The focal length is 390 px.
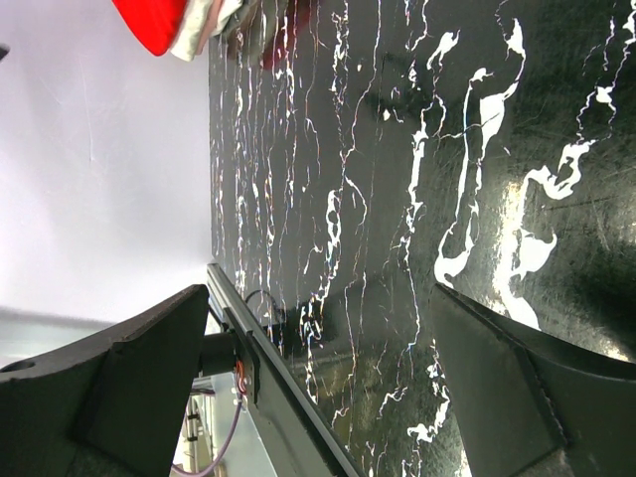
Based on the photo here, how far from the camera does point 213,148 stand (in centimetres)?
73.5

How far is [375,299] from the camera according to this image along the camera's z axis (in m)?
0.261

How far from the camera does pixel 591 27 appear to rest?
0.129 meters

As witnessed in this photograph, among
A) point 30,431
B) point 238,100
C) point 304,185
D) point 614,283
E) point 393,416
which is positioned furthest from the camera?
point 238,100

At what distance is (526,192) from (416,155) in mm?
71

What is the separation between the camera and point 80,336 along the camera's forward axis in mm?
795

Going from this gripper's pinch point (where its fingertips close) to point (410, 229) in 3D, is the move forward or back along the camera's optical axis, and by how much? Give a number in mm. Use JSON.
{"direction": "forward", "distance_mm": 73}

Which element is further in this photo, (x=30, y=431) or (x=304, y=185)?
(x=304, y=185)

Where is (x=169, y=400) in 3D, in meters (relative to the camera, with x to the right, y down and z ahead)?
(-0.044, 0.045, 0.111)

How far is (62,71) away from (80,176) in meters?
0.183

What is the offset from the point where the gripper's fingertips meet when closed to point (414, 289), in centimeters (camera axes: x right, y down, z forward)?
(5.5, 0.7, 7.4)

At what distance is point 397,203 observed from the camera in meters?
0.231

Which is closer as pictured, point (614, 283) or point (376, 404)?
point (614, 283)

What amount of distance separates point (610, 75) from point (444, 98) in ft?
0.250

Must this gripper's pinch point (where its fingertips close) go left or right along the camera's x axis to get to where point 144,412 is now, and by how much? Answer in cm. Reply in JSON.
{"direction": "left", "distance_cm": 4.2}

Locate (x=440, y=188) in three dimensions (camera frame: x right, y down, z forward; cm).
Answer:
(6.1, -2.8, 19.8)

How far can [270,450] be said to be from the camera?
0.497 meters

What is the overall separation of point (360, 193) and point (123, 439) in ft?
0.695

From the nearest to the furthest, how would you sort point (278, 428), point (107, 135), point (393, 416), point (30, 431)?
point (30, 431) → point (393, 416) → point (278, 428) → point (107, 135)

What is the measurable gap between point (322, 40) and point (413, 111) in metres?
0.137

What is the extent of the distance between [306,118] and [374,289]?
0.558 feet

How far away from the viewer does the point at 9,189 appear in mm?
684

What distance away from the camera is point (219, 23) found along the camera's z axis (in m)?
0.572

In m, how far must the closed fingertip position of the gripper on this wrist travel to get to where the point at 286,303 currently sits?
0.277

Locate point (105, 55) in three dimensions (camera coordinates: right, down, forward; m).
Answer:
(-0.389, -0.338, 0.692)

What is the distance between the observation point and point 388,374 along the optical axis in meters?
0.253

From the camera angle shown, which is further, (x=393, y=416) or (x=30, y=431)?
(x=393, y=416)
